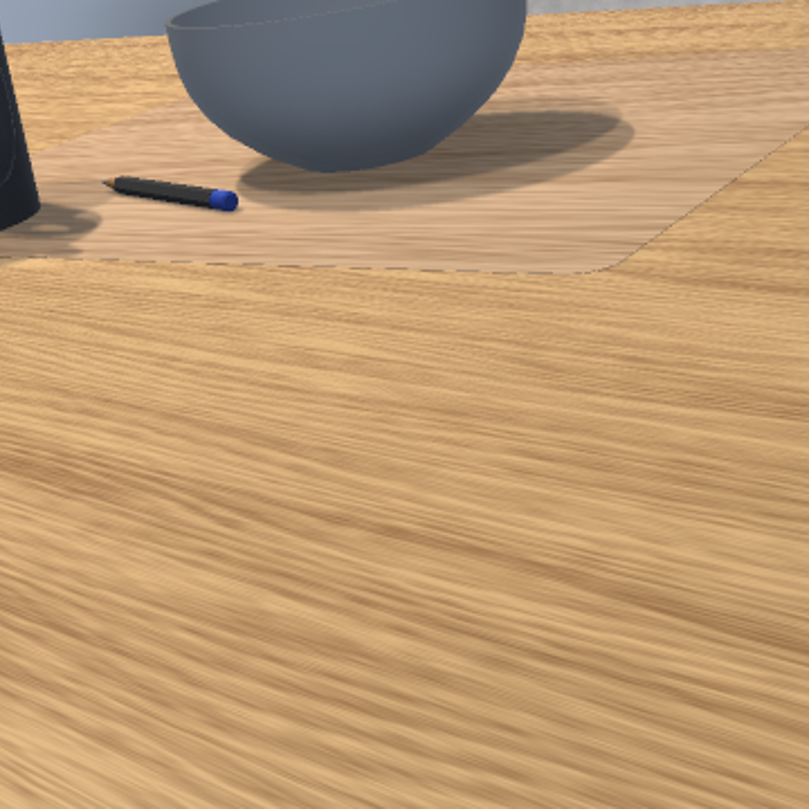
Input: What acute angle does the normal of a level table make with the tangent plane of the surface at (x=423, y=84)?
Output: 26 degrees
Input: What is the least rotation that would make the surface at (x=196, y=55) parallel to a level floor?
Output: 86 degrees
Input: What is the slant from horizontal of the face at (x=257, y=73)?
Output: 81 degrees
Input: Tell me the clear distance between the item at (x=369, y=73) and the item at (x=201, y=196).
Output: 2.6 cm
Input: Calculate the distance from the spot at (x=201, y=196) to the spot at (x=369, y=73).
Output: 8.5 cm
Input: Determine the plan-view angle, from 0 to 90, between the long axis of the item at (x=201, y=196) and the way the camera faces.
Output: 37 degrees
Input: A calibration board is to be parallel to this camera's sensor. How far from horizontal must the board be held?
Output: 69 degrees
